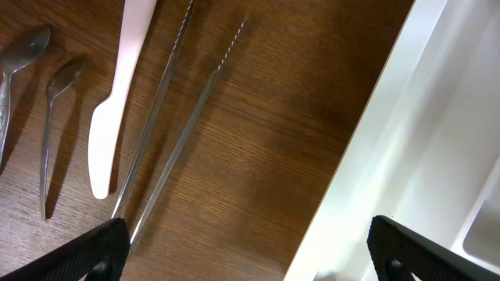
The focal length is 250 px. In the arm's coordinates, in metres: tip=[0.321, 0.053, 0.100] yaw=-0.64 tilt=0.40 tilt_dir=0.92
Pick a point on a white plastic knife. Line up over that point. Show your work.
White plastic knife: pixel (98, 157)
Going straight down, the gripper lands at: (249, 175)
Offset right in the picture ≈ -0.119 m
Offset up in the picture ≈ 0.014 m
Picture right, in the arm's axes = (cos(yaw), sin(yaw)) = (cos(-0.64), sin(-0.64)) = (0.802, -0.597)
Picture up, in the arm's axes = (-sin(yaw), cos(yaw)) = (0.597, 0.802)
Move = offset right × picture right + offset up × picture up = -0.119 × (0.802, -0.597) + 0.014 × (0.597, 0.802) = (-0.087, 0.082) m
Target = tip + move = (0.321, 0.053) + (-0.087, 0.082) = (0.234, 0.135) m
Length of the move = √((-0.087)² + 0.082²) = 0.120 m
Lined up already (within 0.02 m)? 0.120 ≥ 0.02, so no
